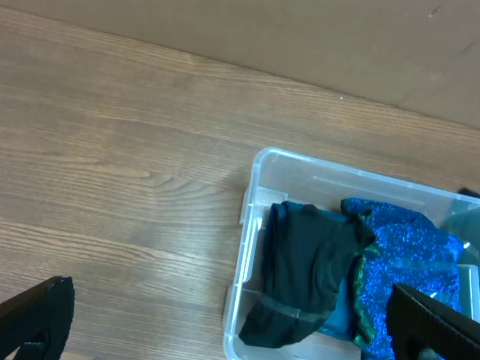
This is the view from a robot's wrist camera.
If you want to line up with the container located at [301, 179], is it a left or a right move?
Right.
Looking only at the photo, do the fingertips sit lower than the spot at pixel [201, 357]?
No.
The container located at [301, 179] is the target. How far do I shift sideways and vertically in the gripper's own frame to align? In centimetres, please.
Right: 11.0 cm / down: 14.6 cm.
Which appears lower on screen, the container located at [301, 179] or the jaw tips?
The jaw tips.
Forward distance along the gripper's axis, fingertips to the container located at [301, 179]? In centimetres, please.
38.2 cm.
